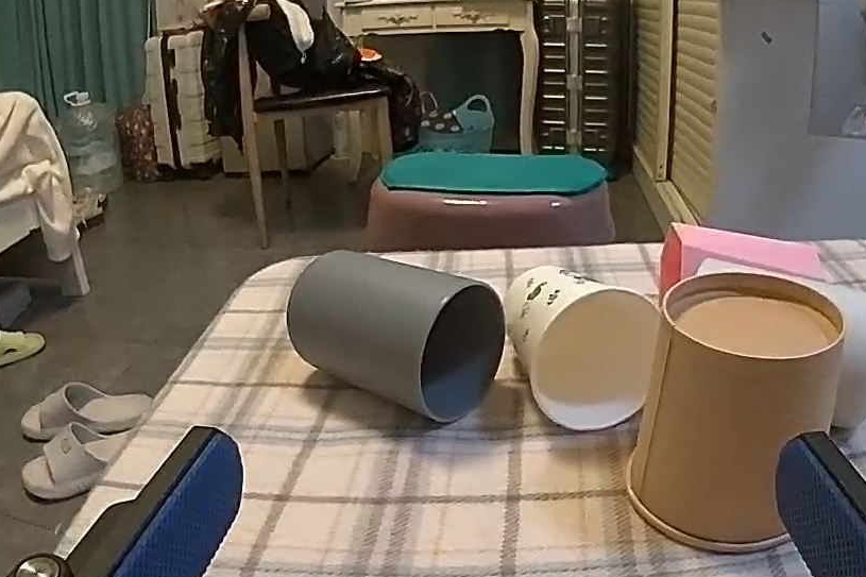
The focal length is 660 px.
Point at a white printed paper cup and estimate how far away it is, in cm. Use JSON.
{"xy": [580, 346], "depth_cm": 29.9}
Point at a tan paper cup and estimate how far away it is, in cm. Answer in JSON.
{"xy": [740, 416], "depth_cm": 21.2}
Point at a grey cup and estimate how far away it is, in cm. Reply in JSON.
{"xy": [394, 346], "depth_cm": 29.4}
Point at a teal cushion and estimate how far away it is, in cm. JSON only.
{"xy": [494, 174], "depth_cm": 89.2}
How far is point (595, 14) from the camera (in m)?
2.266
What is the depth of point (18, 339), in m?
1.252
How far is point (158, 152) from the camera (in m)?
2.640
